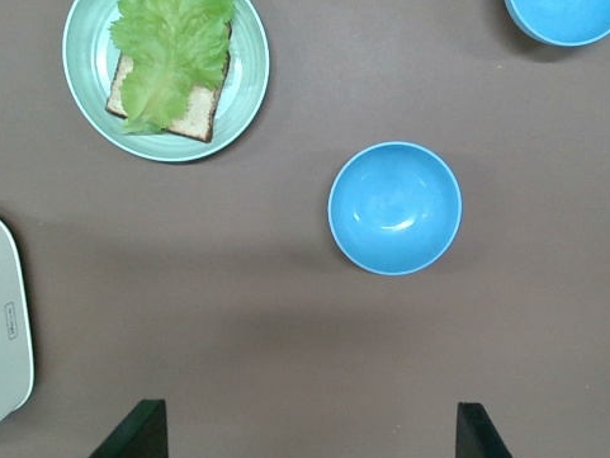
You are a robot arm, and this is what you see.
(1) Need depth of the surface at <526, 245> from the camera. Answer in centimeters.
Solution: About 54.3 cm.
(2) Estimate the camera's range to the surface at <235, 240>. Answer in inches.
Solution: About 21.6 in.
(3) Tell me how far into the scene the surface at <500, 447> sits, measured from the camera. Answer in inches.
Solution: About 4.7 in.
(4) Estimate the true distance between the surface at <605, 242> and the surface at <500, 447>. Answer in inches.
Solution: About 20.4 in.
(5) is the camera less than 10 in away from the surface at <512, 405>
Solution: No.
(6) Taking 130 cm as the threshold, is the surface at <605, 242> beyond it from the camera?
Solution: No.
